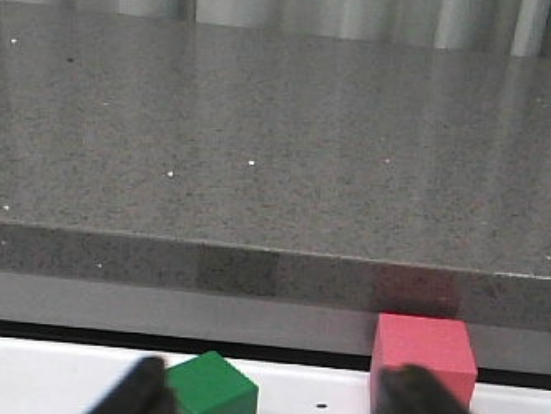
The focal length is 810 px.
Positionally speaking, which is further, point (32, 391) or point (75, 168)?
point (75, 168)

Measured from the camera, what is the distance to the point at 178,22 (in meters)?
1.13

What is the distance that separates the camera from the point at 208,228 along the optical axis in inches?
23.08

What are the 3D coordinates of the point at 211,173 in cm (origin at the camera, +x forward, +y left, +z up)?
(67.4, 5.3, 2.7)

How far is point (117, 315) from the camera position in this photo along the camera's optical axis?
0.60 m

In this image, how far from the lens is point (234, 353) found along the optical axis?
24.06 inches

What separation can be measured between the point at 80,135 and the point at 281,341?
0.27m

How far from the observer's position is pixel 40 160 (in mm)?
670

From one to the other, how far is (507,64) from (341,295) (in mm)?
619

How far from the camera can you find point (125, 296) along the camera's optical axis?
595 mm

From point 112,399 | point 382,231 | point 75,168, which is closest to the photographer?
point 112,399

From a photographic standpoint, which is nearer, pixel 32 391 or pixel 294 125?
pixel 32 391

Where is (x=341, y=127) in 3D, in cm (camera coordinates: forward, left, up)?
(80.3, -6.5, 7.8)

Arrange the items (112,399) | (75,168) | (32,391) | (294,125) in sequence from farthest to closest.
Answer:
(294,125)
(75,168)
(32,391)
(112,399)

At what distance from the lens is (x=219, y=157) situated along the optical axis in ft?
2.32

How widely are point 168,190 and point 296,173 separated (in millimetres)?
114

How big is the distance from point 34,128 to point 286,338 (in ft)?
1.00

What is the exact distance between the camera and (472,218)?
0.63 m

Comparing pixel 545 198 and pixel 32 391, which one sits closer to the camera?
pixel 32 391

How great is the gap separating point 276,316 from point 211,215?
89 mm

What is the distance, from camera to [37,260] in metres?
0.58

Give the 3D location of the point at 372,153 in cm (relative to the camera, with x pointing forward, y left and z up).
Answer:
(74.1, -8.9, 4.8)

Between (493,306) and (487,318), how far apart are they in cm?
1.1
